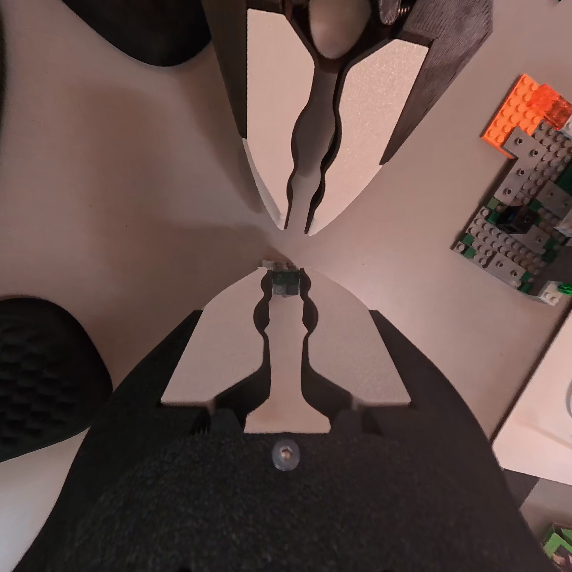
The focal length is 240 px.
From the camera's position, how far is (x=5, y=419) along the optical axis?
7.60 inches

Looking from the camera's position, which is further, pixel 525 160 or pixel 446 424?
pixel 525 160

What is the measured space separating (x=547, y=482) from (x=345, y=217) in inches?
14.64

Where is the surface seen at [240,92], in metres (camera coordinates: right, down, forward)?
(-0.019, -0.080, 0.099)

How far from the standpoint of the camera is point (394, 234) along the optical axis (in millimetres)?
199

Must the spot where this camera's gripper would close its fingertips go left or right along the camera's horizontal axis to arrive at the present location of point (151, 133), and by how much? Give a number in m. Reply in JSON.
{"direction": "left", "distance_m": 0.098}

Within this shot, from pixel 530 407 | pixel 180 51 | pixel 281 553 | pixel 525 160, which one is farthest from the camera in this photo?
pixel 530 407

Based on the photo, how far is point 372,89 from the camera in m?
0.09

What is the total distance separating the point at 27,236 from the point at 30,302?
51mm

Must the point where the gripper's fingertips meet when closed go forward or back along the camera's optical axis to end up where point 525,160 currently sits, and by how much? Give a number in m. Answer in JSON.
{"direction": "forward", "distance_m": 0.041}

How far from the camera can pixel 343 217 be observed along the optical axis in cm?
19.4

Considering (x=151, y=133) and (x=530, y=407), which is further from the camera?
(x=530, y=407)

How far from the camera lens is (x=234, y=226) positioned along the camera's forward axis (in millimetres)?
191

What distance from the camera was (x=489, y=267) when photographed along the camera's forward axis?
20.2 cm

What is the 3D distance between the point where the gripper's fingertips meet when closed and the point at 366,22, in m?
0.11

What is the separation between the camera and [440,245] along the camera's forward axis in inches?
7.99

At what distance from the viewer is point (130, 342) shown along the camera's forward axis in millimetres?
206

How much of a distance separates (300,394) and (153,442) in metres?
0.19

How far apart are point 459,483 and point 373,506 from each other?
2.0cm

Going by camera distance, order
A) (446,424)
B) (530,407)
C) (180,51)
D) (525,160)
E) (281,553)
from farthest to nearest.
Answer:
(530,407)
(525,160)
(180,51)
(446,424)
(281,553)

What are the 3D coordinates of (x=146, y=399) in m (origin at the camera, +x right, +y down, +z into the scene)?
(-0.037, 0.030, 0.064)

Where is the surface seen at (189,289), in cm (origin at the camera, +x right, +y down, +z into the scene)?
(-8.0, 0.3, 19.9)

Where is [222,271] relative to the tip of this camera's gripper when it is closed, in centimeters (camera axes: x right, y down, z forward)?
(-5.2, -0.3, 5.4)

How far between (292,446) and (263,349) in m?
0.03

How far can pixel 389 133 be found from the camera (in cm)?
10.4

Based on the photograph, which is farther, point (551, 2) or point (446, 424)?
point (551, 2)

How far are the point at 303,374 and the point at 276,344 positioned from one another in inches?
5.56
